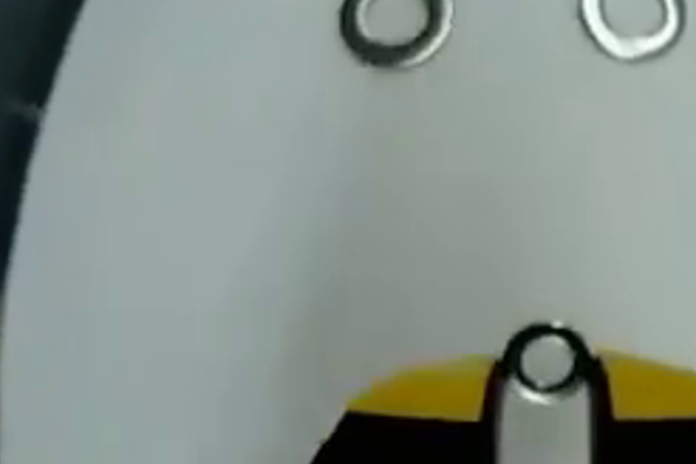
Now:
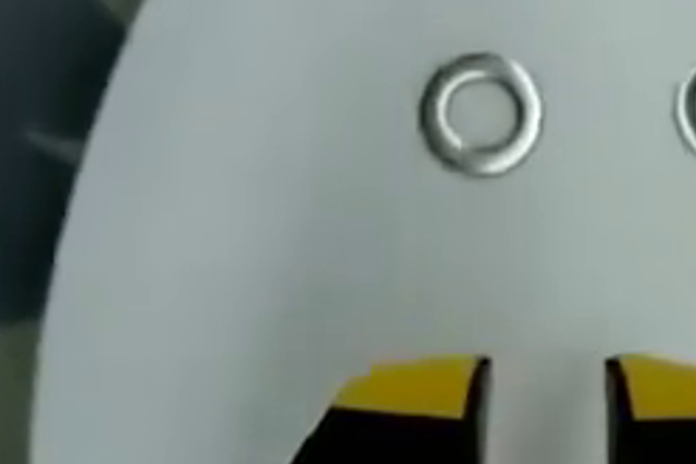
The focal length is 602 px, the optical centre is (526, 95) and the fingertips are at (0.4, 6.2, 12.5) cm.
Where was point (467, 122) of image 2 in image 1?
[383, 23]
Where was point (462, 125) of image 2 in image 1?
[379, 26]
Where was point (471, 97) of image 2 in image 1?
[388, 2]
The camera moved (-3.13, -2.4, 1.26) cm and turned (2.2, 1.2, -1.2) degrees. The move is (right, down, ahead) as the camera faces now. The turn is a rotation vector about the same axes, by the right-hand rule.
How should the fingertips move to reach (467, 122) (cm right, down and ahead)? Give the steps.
Match in image 1: (383, 23)
Lens distortion: small
With the camera's turn undone = (383, 23) rotated by (-2.2, -1.2, 1.2) degrees = (372, 43)
Parallax in x = 372 - 467 = -95 px
Pixels from centre = 372 - 526 = -154 px
Depth = (focal length · move right - pixels from centre · move ahead) / parallax = (602 · (-3.13) - (-154) · 1.26) / (-95) = (-1884.26 - (-194.04)) / (-95) = -1690.22 / (-95) = 17.8 cm
Right of the camera = (x - centre x) · depth / focal length = (467 - 526) · 17.8 / 602 = -1.7 cm
Down from the camera = (y - centre y) · depth / focal length = (122 - 95) · 17.8 / 602 = 0.8 cm
Offset = (right, down, depth) - fingertips = (-1.7, 0.8, 17.8) - (0.4, 6.2, 12.5) = (-2.1, -5.4, 5.3) cm
Is that point where the fingertips would close? no
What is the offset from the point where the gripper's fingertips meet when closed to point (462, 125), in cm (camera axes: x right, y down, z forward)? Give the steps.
Match in image 1: (379, 26)
Lens distortion: small
With the camera's turn undone = (379, 26) rotated by (-2.2, -1.2, 1.2) degrees = (367, 46)
Parallax in x = 367 - 462 = -95 px
Pixels from centre = 367 - 526 = -159 px
Depth = (focal length · move right - pixels from centre · move ahead) / parallax = (602 · (-3.13) - (-159) · 1.26) / (-95) = (-1884.26 - (-200.34)) / (-95) = -1683.92 / (-95) = 17.7 cm
Right of the camera = (x - centre x) · depth / focal length = (462 - 526) · 17.7 / 602 = -1.9 cm
Down from the camera = (y - centre y) · depth / focal length = (125 - 95) · 17.7 / 602 = 0.9 cm
Offset = (right, down, depth) - fingertips = (-1.9, 0.9, 17.7) - (0.4, 6.2, 12.5) = (-2.3, -5.3, 5.2) cm
Is that point where the fingertips would close? no
